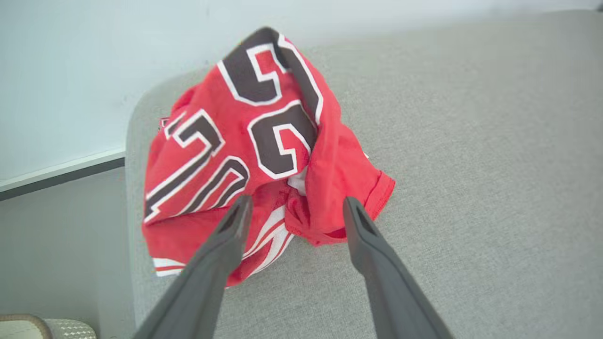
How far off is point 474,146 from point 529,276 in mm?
127

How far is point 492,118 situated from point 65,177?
950mm

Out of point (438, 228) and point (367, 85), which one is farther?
point (367, 85)

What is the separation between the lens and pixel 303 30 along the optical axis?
42.6 centimetres

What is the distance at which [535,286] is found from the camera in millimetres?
177

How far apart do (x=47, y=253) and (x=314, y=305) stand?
75.8cm

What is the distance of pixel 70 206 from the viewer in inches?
23.59

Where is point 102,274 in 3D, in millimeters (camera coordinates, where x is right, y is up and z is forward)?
(-478, -209, 539)

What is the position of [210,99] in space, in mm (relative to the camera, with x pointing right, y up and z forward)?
(-41, 41, 104)

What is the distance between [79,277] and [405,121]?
76.9cm

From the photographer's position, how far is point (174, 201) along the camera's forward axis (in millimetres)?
103

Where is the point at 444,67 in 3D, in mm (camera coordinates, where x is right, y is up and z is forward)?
(179, 150, 273)

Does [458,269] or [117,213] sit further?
[117,213]

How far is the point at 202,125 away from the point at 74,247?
726 millimetres

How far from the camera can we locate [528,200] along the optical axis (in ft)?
0.669

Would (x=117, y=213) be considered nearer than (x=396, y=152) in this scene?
No

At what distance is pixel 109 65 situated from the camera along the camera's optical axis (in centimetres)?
39.6

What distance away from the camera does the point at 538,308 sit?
0.561 ft

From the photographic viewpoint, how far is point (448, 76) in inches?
10.50

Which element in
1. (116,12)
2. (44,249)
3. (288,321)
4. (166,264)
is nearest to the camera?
(166,264)

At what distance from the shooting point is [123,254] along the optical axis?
1.820ft

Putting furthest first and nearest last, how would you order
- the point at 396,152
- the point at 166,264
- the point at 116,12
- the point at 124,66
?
the point at 124,66 → the point at 116,12 → the point at 396,152 → the point at 166,264

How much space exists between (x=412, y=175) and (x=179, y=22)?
1.403ft
